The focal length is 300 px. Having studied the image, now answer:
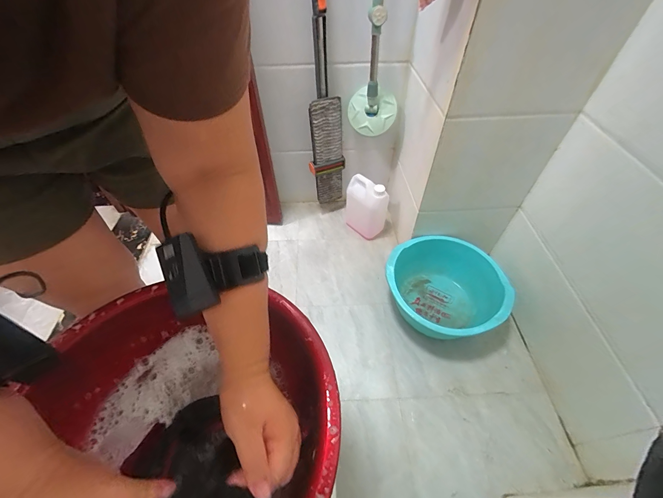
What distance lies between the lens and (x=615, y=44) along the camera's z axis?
503mm

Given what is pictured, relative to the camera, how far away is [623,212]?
2.074 ft

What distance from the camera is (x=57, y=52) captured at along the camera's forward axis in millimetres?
168

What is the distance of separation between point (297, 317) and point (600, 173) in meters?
0.742

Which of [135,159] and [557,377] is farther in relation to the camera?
[557,377]

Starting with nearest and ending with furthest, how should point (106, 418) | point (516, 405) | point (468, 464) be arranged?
1. point (106, 418)
2. point (468, 464)
3. point (516, 405)

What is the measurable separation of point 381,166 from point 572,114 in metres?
0.582

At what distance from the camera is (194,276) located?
25.5 centimetres

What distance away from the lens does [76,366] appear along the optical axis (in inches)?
15.12

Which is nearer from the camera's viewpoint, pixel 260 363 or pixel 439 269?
pixel 260 363

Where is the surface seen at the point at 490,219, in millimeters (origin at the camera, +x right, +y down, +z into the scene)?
(541, -99, 1018)

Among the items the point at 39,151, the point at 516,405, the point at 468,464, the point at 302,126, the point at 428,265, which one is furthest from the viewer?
the point at 428,265

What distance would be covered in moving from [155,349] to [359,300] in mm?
679

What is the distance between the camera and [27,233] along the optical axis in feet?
1.295

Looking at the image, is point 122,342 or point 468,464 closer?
point 122,342

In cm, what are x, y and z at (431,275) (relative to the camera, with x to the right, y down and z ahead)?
(36.7, 9.6, 109.2)

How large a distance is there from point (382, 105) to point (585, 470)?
107.7cm

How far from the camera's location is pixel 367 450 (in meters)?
0.771

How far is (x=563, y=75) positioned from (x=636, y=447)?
77.3 centimetres

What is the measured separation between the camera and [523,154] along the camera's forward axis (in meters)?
0.739

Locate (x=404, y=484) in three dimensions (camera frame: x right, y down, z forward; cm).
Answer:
(17.4, 56.5, 71.6)

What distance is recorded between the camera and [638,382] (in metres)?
0.592

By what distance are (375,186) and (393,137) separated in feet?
0.734
